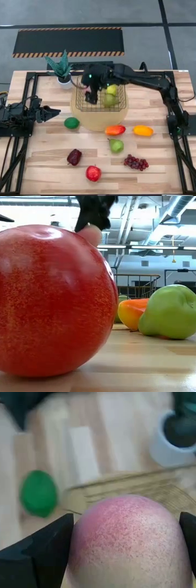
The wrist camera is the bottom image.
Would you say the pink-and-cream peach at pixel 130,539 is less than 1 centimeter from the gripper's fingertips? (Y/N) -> N
